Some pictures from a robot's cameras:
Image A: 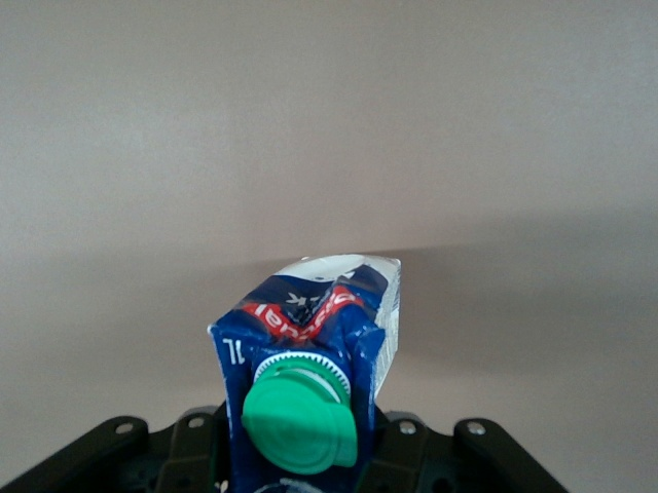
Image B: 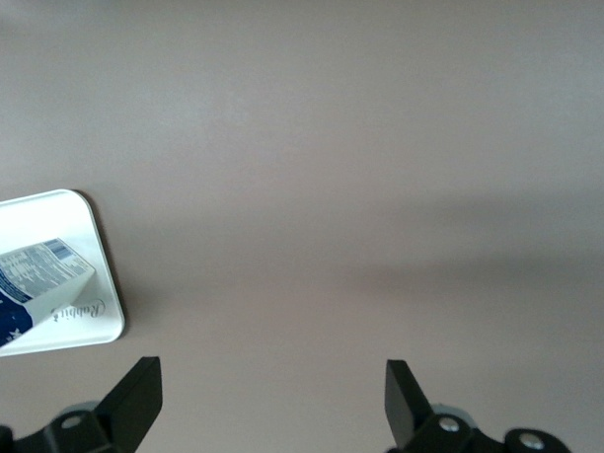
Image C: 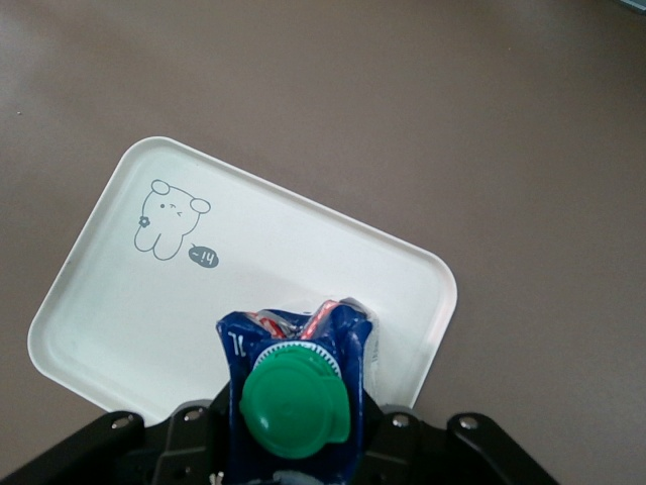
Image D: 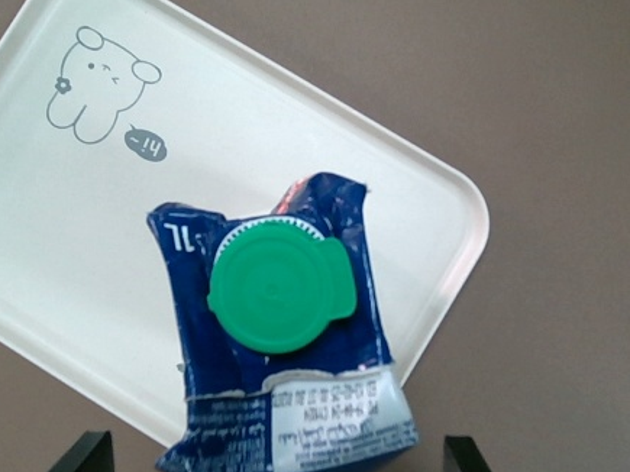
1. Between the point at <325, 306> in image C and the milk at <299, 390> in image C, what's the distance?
35 mm
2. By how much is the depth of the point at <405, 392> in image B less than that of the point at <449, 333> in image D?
207 mm
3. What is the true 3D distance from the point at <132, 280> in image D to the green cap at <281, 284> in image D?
226 mm
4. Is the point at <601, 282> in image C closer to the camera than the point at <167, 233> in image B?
Yes
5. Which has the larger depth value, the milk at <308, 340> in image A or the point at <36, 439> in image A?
The point at <36, 439> in image A
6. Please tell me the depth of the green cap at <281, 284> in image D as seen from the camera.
133 mm
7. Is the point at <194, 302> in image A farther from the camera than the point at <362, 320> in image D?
Yes
